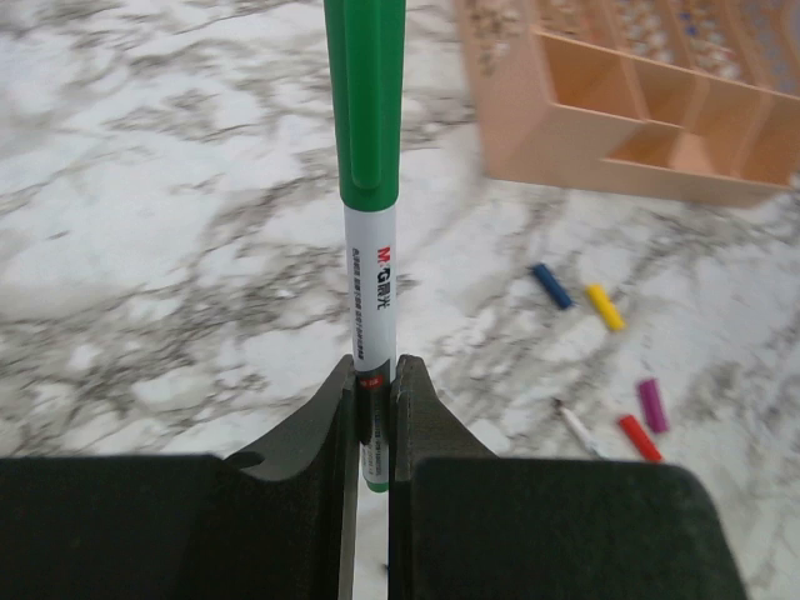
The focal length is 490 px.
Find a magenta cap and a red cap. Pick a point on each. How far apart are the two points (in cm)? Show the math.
Magenta cap: pixel (648, 388), depth: about 37.2 cm
Red cap: pixel (629, 424), depth: about 35.4 cm
Difference across the image: about 3.2 cm
Depth difference = 37.2 - 35.4 = 1.8 cm
Straight-line distance = sqrt(difference across the image^2 + depth difference^2) = sqrt(3.2^2 + 1.8^2) = 3.7 cm
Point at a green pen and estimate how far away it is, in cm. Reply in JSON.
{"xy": [365, 28], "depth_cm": 6.7}
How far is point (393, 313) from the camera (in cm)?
10.8
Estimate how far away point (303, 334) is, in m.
0.300
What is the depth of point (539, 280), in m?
0.375
